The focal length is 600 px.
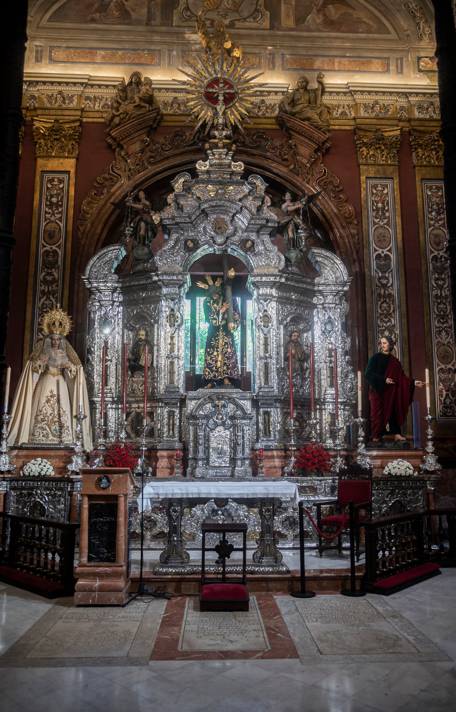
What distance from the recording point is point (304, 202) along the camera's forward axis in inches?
443

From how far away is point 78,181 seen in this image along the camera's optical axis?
12.2 meters

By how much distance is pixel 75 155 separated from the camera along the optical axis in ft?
40.0

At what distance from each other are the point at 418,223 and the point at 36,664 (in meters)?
10.7

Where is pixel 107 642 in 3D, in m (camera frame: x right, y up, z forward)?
(-0.99, -2.36, 4.96)

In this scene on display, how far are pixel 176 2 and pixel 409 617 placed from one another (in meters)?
13.0

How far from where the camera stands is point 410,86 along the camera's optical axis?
12664 mm

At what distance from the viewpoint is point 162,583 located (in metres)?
6.66

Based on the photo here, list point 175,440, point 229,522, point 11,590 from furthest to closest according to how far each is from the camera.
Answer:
point 175,440 > point 229,522 > point 11,590

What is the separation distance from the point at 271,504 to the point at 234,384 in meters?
3.28

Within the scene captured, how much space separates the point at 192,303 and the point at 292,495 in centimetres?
650

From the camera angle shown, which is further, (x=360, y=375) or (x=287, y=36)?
(x=287, y=36)

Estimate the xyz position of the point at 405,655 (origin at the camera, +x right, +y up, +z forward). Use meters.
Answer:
(1.37, -2.31, 4.64)

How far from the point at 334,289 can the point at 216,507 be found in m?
4.83

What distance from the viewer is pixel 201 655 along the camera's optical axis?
4691 mm

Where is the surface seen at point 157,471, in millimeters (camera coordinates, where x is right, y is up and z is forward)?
(-1173, -1899, 9953)

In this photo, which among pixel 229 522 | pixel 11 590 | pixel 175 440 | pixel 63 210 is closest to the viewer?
pixel 11 590

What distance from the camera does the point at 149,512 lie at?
8539 millimetres

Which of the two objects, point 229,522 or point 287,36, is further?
point 287,36

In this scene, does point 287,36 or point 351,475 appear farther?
point 287,36

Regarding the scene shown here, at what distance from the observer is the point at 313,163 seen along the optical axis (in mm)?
12508

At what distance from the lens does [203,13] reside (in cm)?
1296

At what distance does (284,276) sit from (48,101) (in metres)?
6.35
